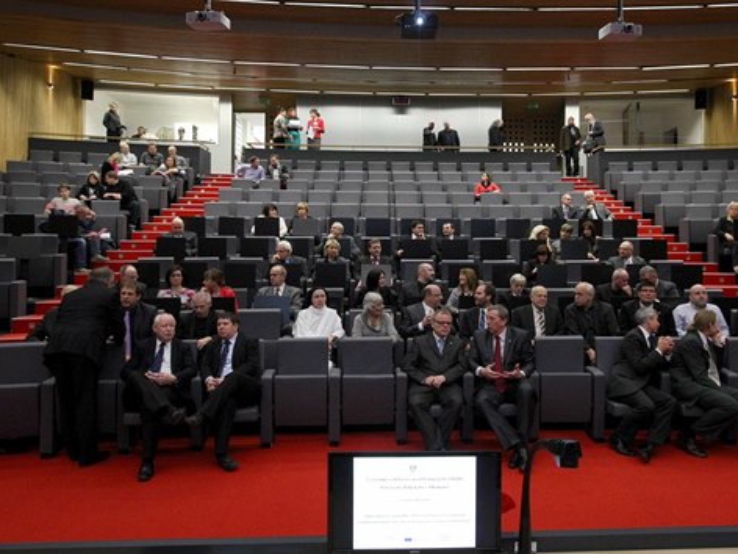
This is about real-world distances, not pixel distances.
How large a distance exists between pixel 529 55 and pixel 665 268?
5.48 m

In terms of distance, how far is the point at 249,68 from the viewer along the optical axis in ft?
41.2

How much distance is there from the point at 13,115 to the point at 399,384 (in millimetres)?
9989

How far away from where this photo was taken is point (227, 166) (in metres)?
15.8

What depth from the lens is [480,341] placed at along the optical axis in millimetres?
4668

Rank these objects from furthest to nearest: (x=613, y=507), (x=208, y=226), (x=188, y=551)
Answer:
1. (x=208, y=226)
2. (x=613, y=507)
3. (x=188, y=551)

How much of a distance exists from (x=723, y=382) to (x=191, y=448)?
11.1ft

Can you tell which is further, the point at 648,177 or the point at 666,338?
the point at 648,177

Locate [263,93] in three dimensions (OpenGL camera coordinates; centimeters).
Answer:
(-219, 384, -1540)

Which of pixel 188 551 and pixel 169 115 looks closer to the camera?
pixel 188 551

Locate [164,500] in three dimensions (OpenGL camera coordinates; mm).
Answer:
(-1009, -1106, -3685)

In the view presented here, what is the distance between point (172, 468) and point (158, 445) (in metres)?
0.51

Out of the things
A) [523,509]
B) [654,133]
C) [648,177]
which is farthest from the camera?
[654,133]

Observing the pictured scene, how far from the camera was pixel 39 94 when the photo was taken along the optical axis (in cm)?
1297

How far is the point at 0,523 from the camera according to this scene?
342 cm

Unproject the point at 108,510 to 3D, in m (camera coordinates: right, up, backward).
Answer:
(-1.23, -1.11, -3.54)

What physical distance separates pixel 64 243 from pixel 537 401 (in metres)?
5.30

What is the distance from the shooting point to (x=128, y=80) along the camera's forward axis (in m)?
14.4

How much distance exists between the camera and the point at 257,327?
208 inches

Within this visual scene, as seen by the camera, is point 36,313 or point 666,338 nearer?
point 666,338

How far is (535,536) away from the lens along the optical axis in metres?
2.59

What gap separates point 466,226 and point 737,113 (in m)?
7.48

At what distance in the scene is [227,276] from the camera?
6.67 metres
